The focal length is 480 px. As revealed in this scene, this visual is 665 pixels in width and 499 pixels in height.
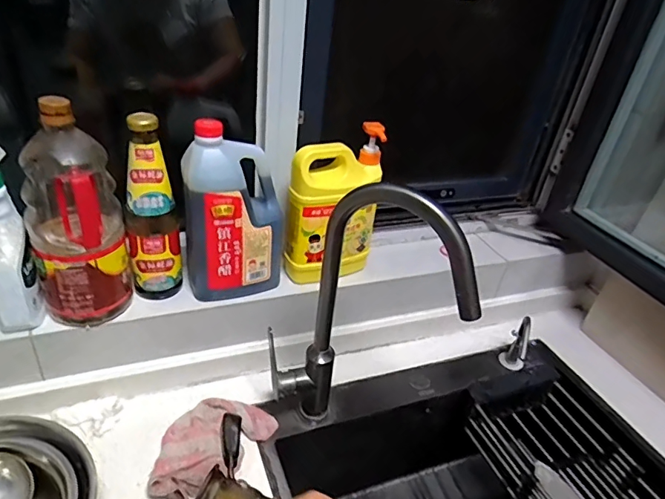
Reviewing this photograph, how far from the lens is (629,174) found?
2.952 ft

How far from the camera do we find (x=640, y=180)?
89.8 centimetres

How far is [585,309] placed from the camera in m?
0.995

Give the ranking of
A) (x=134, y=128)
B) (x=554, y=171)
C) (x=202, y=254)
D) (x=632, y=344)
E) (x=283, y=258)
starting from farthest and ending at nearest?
1. (x=554, y=171)
2. (x=632, y=344)
3. (x=283, y=258)
4. (x=202, y=254)
5. (x=134, y=128)

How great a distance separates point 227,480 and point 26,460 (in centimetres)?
30.4

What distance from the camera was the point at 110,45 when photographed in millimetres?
1314

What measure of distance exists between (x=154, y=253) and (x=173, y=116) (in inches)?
9.49

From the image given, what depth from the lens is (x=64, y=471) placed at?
54.8cm

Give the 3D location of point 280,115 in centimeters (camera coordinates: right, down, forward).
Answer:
(-7.8, -20.0, 71.0)

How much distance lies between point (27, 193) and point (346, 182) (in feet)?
1.373

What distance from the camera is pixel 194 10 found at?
1.346m

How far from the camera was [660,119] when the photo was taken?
728 mm

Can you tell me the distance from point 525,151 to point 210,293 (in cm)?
70.1

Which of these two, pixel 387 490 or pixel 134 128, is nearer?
pixel 134 128

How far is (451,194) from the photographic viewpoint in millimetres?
966

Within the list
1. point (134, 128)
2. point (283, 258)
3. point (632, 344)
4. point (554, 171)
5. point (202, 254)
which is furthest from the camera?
point (554, 171)

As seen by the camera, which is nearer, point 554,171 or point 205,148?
point 205,148

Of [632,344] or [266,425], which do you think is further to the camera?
[632,344]

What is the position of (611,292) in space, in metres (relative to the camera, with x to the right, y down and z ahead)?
(0.483, 0.075, 0.845)

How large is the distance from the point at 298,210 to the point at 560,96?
55.7cm

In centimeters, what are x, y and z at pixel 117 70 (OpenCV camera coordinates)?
(-61.1, -50.7, 133.9)

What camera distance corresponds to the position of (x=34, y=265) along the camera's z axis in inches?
23.85

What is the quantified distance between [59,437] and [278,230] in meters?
0.385
